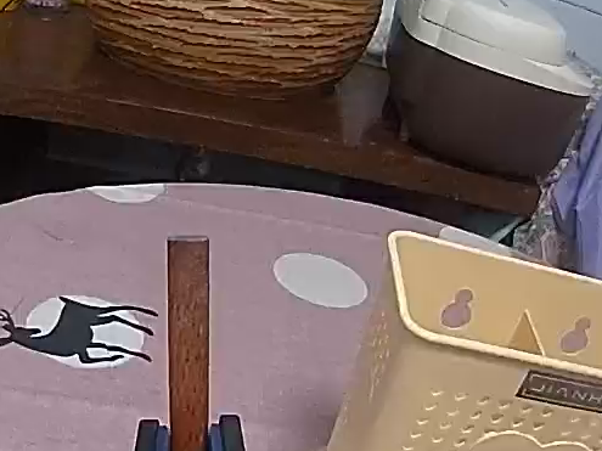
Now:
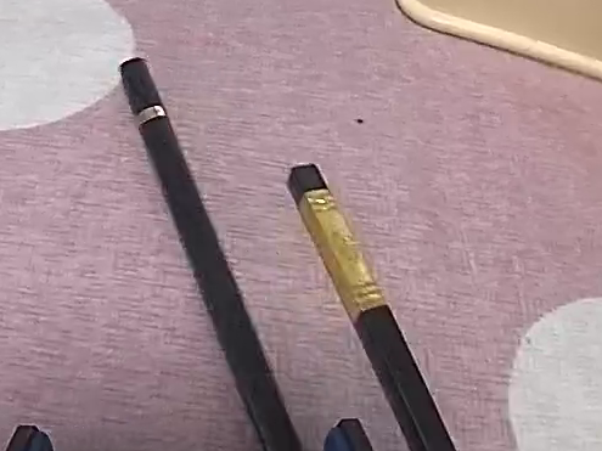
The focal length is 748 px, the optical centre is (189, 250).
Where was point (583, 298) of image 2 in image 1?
out of view
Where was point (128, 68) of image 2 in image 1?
out of view
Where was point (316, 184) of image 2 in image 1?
out of view
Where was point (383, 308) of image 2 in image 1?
out of view
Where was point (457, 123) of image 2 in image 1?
out of view
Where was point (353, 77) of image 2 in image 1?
out of view
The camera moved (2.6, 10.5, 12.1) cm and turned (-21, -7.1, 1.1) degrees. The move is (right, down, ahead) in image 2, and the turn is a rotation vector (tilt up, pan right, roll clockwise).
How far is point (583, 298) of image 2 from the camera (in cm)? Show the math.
In image 1: out of view, so can't triangulate
Depth by eye ≈ 16.3 cm
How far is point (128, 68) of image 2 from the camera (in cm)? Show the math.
In image 1: out of view, so can't triangulate
Depth by eye ≈ 19.4 cm
